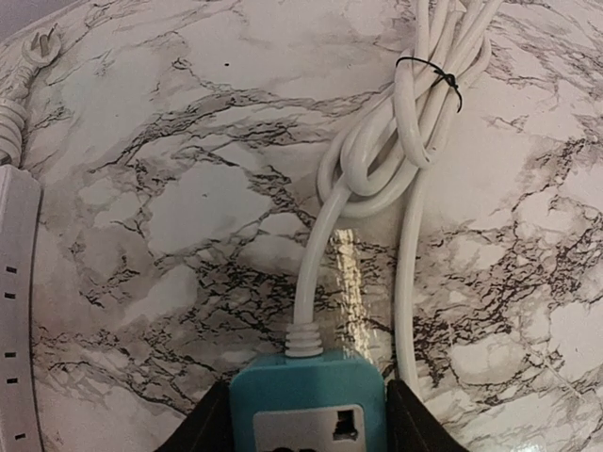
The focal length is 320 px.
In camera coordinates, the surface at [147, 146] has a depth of 5.7 inches.
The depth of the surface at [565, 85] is 6.4 inches.
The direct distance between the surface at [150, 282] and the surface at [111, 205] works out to 1.8 inches.
